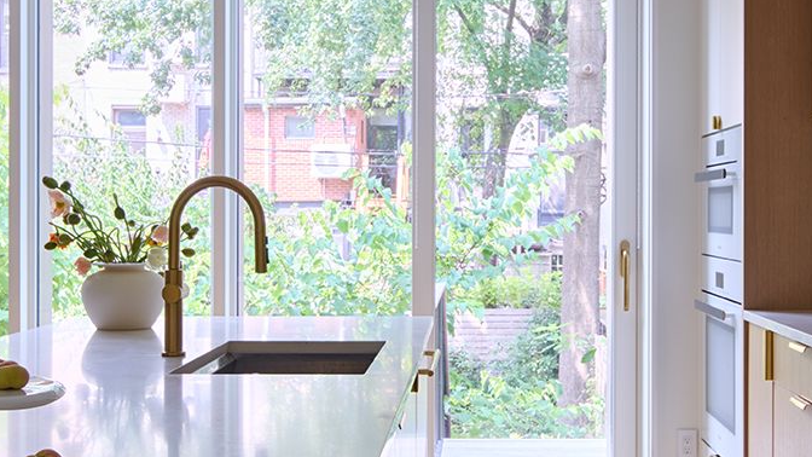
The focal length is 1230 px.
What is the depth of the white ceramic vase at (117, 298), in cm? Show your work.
Opposite edges: (80, 297), (162, 297)
Real size ≈ 20.0 cm
Apparent size = 162 − 80 = 82 px
Distance = focal length × real size ÷ apparent size = 1230 × 20.0 ÷ 82 = 300.0 cm
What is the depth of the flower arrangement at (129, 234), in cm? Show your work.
Opposite edges: (42, 184), (198, 235)
Real size ≈ 39.7 cm
Apparent size = √((198 − 42)² + (235 − 184)²) = 164 px
Distance = focal length × real size ÷ apparent size = 1230 × 39.7 ÷ 164 = 297.8 cm
